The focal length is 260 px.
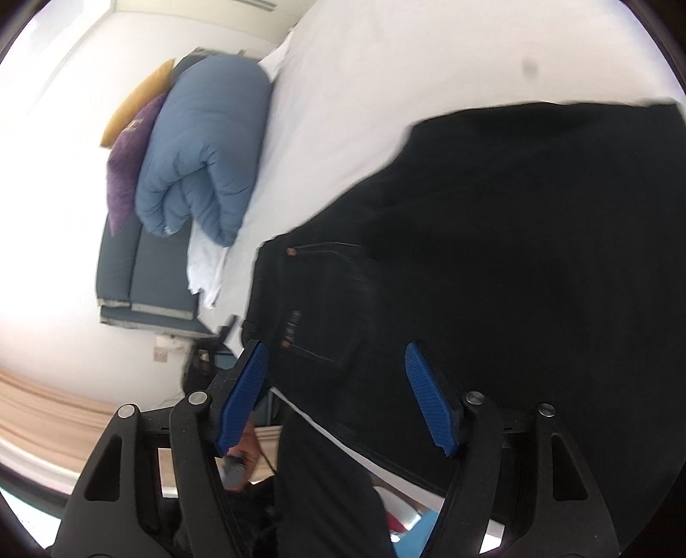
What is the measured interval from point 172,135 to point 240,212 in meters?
0.320

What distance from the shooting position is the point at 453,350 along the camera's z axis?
0.133m

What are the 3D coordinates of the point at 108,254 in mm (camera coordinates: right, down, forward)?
(-1219, -134, 1027)

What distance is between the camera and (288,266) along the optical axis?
1.088 feet

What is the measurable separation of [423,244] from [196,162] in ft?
2.158

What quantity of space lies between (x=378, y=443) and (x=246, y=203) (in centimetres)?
69.9

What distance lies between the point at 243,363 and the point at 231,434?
32mm

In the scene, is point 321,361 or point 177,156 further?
point 177,156

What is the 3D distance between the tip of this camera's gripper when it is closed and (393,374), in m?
0.061

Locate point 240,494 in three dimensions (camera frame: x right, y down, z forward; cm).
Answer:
(-12.6, 28.2, 24.5)

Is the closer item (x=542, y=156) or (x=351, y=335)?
(x=542, y=156)

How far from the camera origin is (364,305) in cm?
20.5

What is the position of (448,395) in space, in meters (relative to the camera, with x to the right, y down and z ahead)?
(0.037, 0.037, 0.075)

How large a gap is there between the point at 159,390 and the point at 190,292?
71.0 centimetres

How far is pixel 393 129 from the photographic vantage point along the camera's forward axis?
0.239 meters

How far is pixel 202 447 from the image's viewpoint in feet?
0.168

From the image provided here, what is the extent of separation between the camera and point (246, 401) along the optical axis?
0.085 m

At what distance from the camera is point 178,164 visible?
1.893 ft

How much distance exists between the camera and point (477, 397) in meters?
0.071

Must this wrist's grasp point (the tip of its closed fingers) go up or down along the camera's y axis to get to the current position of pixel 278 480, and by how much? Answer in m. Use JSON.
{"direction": "down", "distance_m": 0.230}

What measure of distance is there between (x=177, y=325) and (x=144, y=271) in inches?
13.60

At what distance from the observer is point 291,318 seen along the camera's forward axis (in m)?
0.309

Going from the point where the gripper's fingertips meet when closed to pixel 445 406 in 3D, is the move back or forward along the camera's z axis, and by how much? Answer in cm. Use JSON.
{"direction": "back", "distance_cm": 5.9}

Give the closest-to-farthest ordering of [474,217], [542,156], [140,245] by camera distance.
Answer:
[542,156] < [474,217] < [140,245]

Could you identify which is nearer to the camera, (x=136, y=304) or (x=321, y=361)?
(x=321, y=361)

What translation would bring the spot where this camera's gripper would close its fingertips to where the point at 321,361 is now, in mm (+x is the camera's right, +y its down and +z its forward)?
(-14, 40, 114)

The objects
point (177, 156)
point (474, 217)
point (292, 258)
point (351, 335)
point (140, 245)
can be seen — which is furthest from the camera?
point (140, 245)
